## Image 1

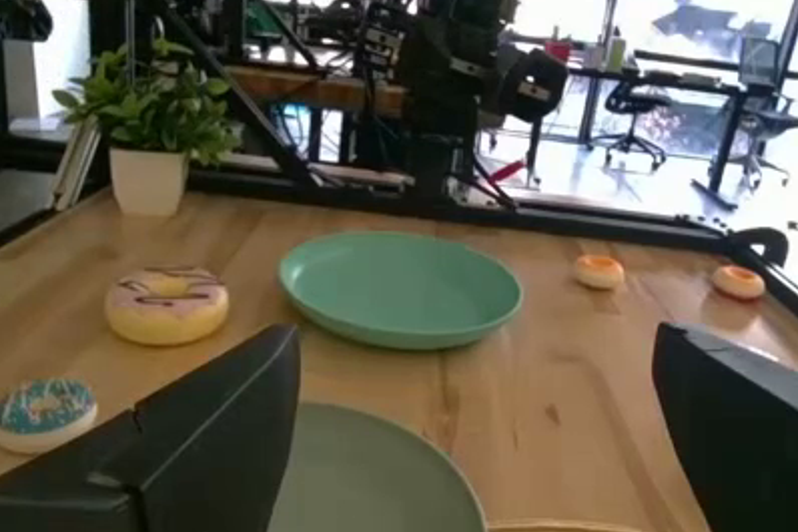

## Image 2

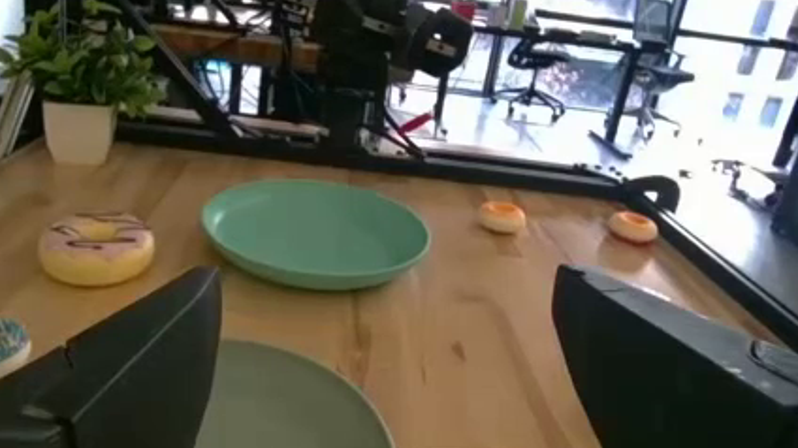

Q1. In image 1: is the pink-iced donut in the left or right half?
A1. left

